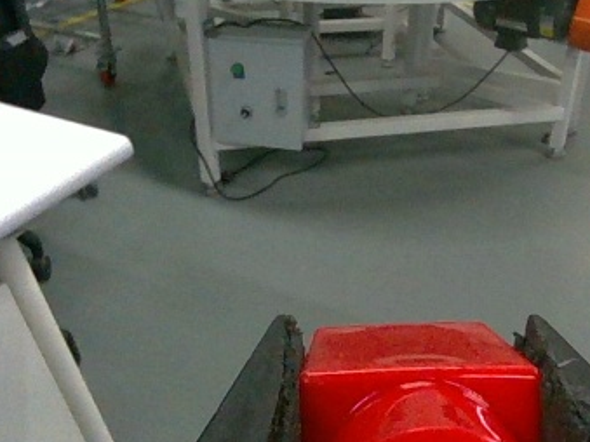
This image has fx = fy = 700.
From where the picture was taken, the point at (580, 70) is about 2110 mm away.
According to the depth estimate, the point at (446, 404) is 78 mm from the camera.
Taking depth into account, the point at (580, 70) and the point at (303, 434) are 2266 mm apart.
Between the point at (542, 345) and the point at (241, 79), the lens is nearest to the point at (542, 345).
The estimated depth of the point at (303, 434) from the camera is 86 mm.
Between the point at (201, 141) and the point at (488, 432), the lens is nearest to the point at (488, 432).
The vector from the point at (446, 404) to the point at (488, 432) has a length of 6 mm.
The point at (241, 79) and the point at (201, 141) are 230 mm apart.
